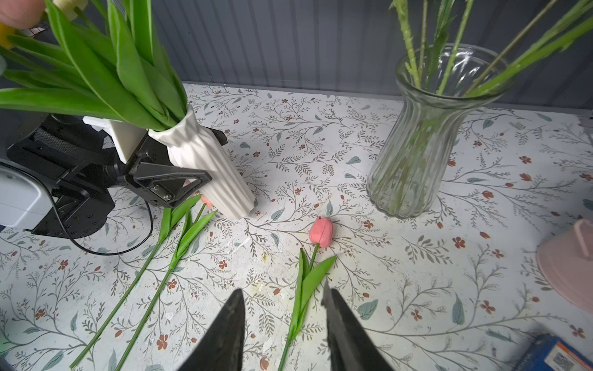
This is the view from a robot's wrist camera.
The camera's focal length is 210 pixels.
**Question:** open gripper how much for the pink tulip at (x=322, y=229)?
**Answer:** Close to 3.4 cm.

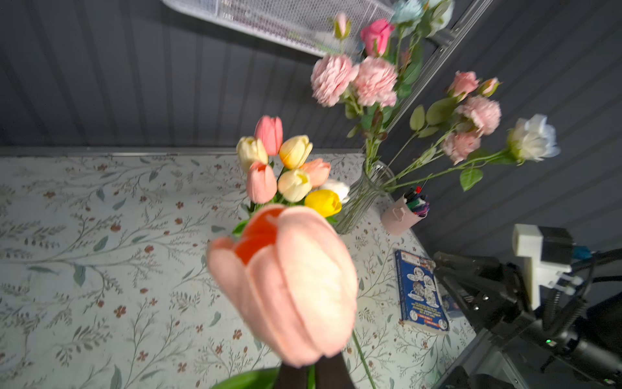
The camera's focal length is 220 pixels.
**Question:** open gripper how much for the yellow tulip at (x=294, y=151)?
**Answer:** Close to 4.1 cm.

